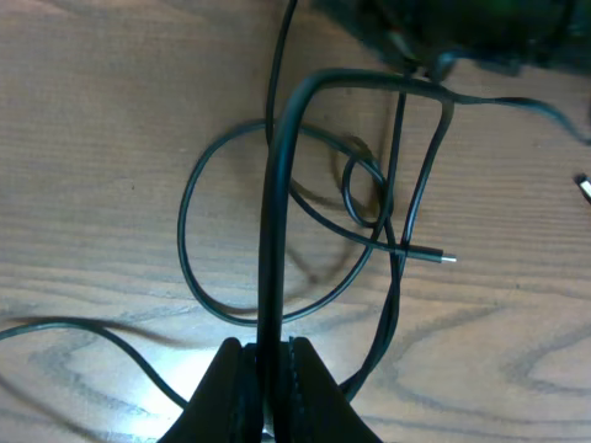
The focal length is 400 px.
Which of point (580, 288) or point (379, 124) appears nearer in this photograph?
point (379, 124)

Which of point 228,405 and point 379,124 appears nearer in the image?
point 228,405

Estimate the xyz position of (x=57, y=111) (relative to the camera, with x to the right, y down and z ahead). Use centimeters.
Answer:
(-14.7, -6.8, 23.5)

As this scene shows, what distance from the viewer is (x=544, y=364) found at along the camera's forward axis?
0.286 metres

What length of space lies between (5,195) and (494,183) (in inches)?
12.45

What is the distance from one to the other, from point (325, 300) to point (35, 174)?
0.196m

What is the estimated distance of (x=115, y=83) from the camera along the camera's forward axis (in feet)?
0.792

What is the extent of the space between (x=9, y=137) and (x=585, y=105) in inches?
15.20

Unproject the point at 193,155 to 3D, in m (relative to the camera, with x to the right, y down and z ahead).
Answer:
(-0.064, -0.042, 0.249)

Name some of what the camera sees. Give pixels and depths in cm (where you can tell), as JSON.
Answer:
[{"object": "black cable", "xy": [267, 222]}, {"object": "table", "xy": [17, 147], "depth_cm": 23.1}]

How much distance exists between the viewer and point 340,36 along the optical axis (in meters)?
0.266

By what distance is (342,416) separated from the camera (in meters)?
0.062

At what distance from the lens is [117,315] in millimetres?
238

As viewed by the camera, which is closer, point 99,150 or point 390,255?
point 99,150

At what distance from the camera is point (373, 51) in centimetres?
27.0

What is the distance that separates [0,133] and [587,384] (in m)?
0.422

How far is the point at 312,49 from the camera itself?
26.3cm

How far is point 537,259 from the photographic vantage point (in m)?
0.287
